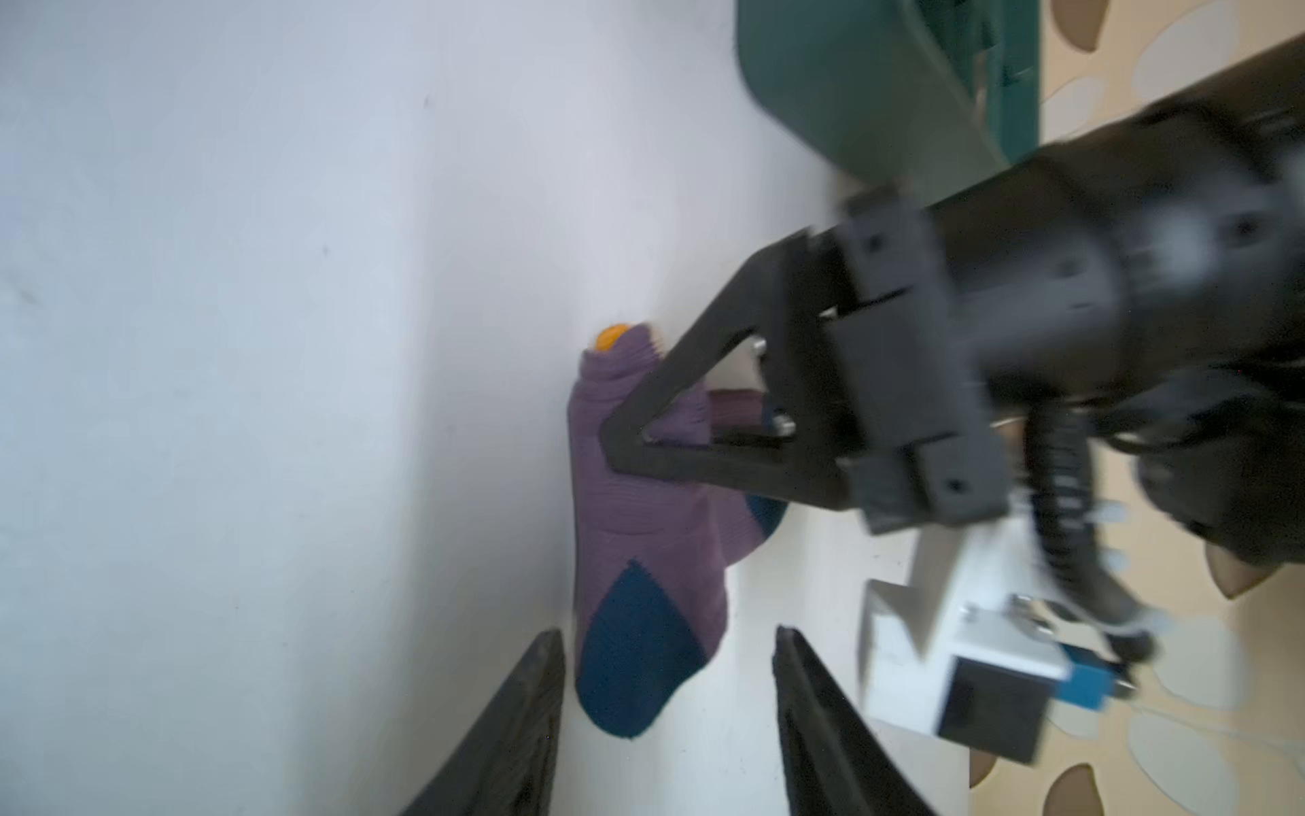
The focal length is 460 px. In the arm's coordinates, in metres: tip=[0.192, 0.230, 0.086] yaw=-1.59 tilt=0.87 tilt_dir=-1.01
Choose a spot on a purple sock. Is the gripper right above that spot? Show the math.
Purple sock: pixel (636, 522)
Going straight down, the gripper lands at: (490, 555)
Offset right in the picture ≈ 0.035 m
Offset up in the picture ≈ 0.010 m
Picture right, in the arm's axes = (cos(yaw), sin(yaw)) = (cos(-1.59), sin(-1.59)) = (-0.019, -1.000)
Picture up, in the arm's axes = (-sin(yaw), cos(yaw)) = (1.000, -0.019)
Move = offset right × picture right + offset up × picture up = 0.035 × (-0.019, -1.000) + 0.010 × (1.000, -0.019) = (0.009, -0.035) m
Target = tip + move = (0.192, 0.230) + (0.009, -0.035) = (0.201, 0.195) m
Length of the move = √(0.009² + (-0.035)²) = 0.036 m
Lined up (within 0.02 m)? 0.036 ≥ 0.02, so no
